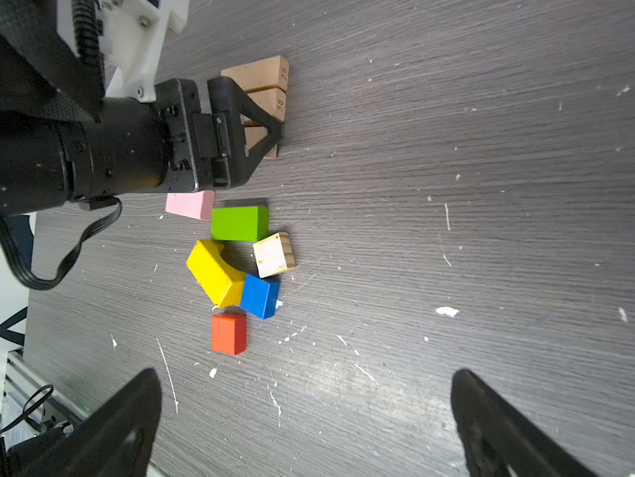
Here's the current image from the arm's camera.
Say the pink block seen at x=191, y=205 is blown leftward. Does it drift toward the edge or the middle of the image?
The edge.

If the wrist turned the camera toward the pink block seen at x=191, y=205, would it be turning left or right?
Left.

